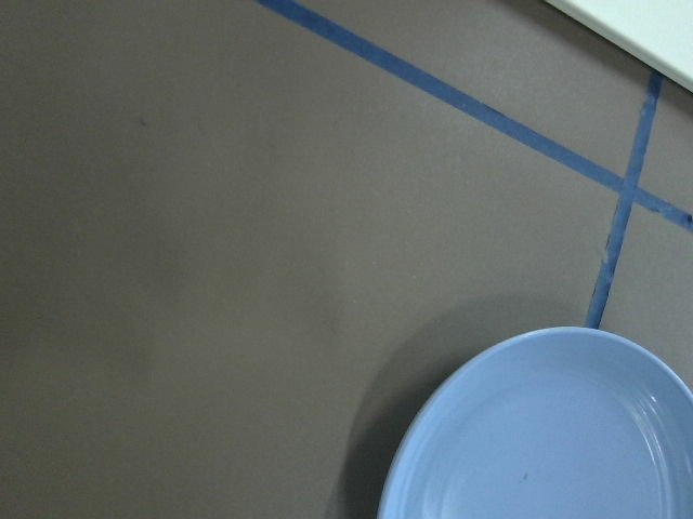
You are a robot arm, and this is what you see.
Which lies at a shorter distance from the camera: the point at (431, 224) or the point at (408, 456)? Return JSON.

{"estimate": "point at (408, 456)"}

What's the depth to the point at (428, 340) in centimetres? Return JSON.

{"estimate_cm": 25.7}

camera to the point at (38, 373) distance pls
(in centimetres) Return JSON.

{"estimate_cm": 20.8}

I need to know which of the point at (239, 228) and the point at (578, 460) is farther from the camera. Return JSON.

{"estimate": "point at (578, 460)"}

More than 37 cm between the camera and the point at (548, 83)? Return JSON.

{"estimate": false}

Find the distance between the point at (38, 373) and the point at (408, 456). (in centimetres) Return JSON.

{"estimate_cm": 16.1}

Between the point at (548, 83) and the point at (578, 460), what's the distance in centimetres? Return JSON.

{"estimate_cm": 21.1}

